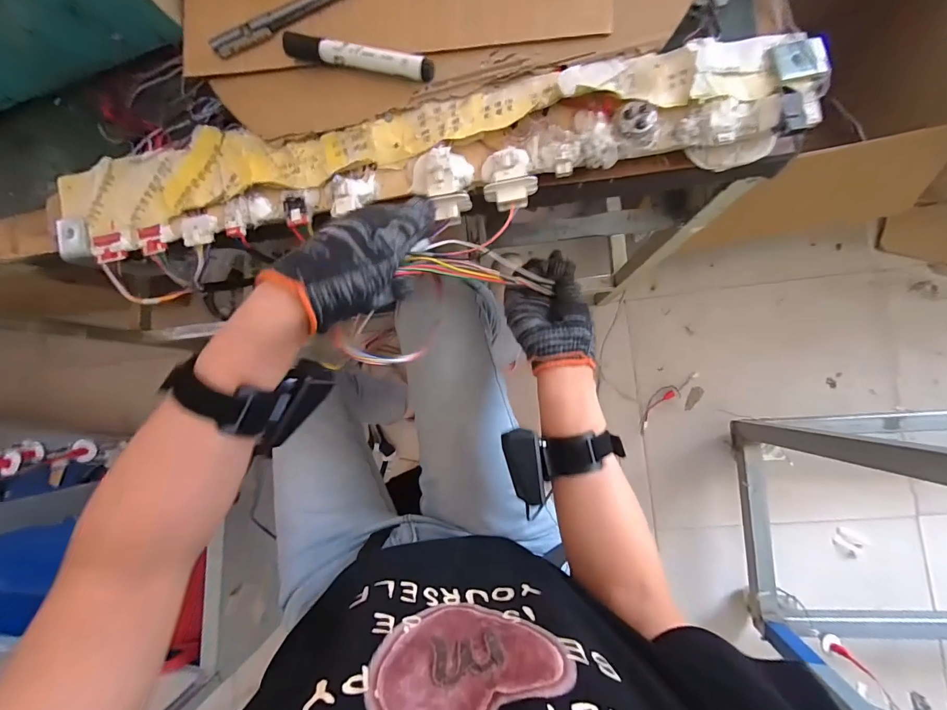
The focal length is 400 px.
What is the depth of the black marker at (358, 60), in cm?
34.4
